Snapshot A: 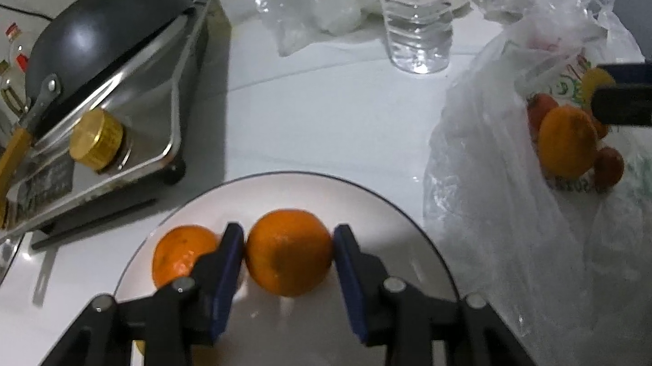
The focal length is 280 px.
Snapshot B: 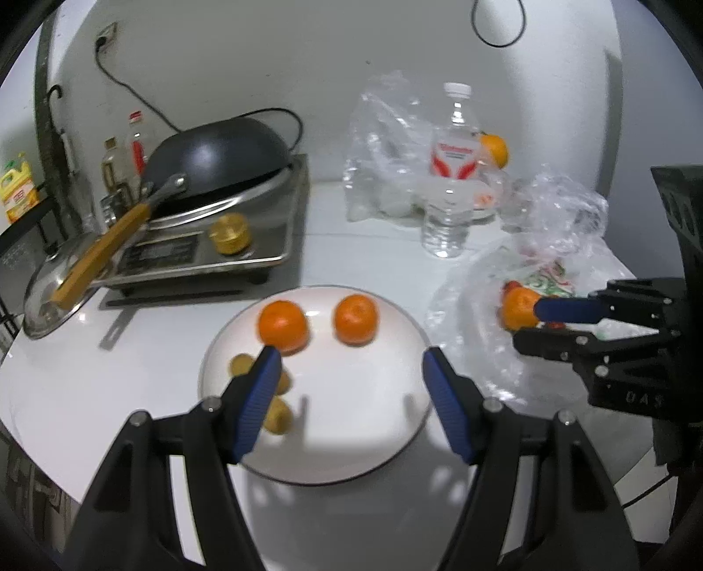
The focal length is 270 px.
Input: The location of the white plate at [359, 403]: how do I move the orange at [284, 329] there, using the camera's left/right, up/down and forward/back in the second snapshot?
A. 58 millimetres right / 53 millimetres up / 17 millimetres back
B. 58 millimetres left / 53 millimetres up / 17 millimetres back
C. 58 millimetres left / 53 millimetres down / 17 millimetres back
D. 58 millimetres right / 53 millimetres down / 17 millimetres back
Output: D. 58 millimetres right / 53 millimetres down / 17 millimetres back
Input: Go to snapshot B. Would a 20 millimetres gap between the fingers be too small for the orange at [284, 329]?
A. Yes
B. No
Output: A. Yes
